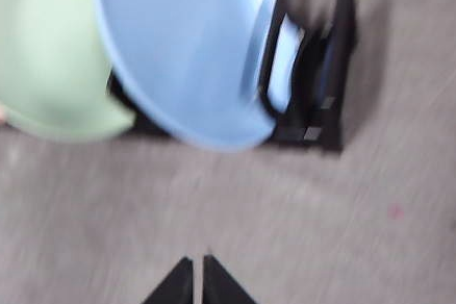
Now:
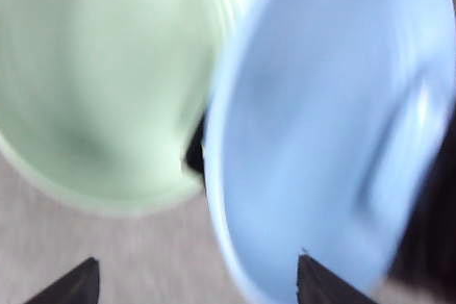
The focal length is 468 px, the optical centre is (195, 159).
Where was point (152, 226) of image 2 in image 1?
[105, 171]
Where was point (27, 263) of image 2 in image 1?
[8, 230]
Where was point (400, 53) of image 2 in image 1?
out of view
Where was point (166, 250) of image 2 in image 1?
[118, 184]
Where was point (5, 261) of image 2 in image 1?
out of view
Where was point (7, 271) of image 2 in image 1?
out of view
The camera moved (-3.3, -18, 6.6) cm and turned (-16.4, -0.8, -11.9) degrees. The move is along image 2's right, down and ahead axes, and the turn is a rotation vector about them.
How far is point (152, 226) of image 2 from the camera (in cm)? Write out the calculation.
Match in image 1: (105, 171)
Lens distortion: small
With the camera's turn undone = (105, 171) rotated by (16.4, 0.8, 11.9) degrees = (122, 16)
Shift in y = 16 - 226 = -210 px
Pixels from centre = 16 - 159 = -143 px
Depth = (focal length * move down - pixels from centre * move ahead) / shift = (468 * (-18) - (-143) * 6.6) / (-210) = (-8424 - (-943.8)) / (-210) = -7480.2 / (-210) = 35.6 cm
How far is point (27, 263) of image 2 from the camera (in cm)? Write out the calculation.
Match in image 1: (8, 230)
Lens distortion: small
With the camera's turn undone = (8, 230) rotated by (16.4, 0.8, 11.9) degrees = (17, 56)
Shift in y = 56 - 263 = -207 px
Pixels from centre = 56 - 159 = -103 px
Depth = (focal length * move down - pixels from centre * move ahead) / shift = (468 * (-18) - (-103) * 6.6) / (-207) = (-8424 - (-679.8)) / (-207) = -7744.2 / (-207) = 37.4 cm
